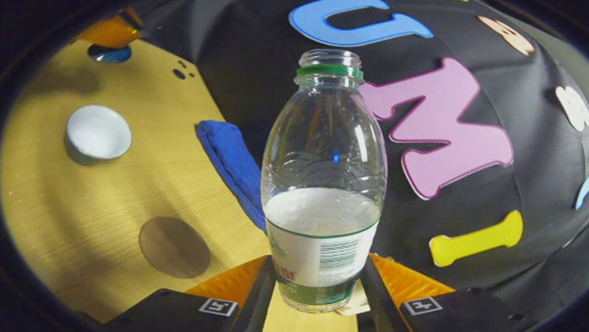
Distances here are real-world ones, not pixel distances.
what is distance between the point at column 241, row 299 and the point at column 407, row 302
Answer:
75 millimeters
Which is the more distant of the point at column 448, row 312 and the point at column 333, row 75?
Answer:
the point at column 333, row 75
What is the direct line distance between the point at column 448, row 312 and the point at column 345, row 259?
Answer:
61 millimeters
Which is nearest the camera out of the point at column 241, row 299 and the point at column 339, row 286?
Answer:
the point at column 241, row 299
